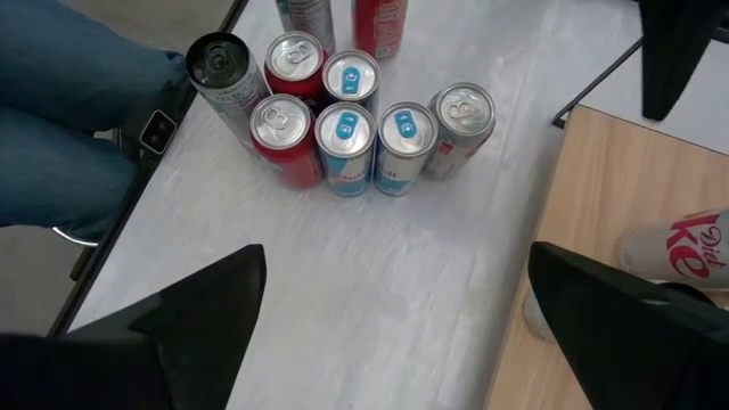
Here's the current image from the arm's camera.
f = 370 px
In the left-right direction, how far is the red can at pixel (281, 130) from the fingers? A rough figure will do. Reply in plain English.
Probably 8 cm left.
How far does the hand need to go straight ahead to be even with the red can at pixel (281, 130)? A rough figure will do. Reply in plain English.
Approximately 24 cm.
